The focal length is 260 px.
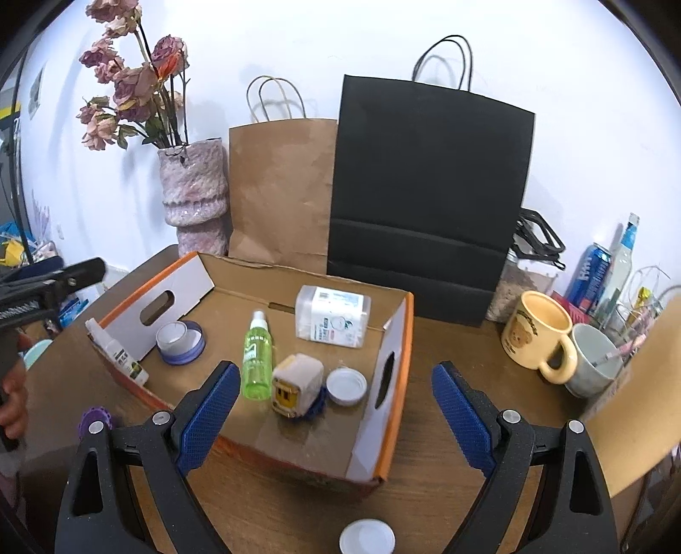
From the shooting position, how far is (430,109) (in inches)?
9.50

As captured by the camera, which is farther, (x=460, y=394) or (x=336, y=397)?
(x=336, y=397)

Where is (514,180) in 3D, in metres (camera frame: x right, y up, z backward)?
(0.219, 0.133, -0.246)

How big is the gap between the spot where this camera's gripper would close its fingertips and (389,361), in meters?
0.137

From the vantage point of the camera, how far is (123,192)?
1.766 ft

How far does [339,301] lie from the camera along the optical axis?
28.6cm

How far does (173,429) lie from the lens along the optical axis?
60 mm

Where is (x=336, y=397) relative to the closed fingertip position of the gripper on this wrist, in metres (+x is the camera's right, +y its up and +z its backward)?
(-0.002, -0.069, -0.111)

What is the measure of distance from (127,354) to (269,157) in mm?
341

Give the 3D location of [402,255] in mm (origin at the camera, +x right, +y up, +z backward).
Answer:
(89, 46, -341)

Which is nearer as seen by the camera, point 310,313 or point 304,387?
point 304,387

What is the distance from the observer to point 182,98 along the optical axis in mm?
359

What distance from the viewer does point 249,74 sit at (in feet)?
1.098

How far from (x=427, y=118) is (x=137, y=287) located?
0.542m

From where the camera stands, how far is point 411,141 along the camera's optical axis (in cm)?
26.8

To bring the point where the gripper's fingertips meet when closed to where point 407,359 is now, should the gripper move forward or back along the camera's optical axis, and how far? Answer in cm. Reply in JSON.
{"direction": "forward", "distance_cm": 8.4}

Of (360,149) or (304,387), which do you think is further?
(360,149)

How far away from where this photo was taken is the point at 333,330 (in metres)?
0.295

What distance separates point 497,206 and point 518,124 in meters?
0.113

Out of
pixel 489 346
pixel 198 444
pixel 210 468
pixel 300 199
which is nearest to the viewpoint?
pixel 198 444

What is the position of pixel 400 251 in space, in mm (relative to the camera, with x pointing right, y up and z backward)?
(86, 50, -340)

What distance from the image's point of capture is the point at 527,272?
30.7 cm

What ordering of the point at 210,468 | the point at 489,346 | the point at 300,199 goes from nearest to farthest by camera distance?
the point at 210,468
the point at 489,346
the point at 300,199

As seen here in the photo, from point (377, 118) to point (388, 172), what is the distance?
0.231 feet

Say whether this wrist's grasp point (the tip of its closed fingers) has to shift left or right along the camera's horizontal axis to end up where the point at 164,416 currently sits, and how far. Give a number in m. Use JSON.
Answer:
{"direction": "left", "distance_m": 0.058}

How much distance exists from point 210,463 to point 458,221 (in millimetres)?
381

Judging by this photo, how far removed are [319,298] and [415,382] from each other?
0.477 ft
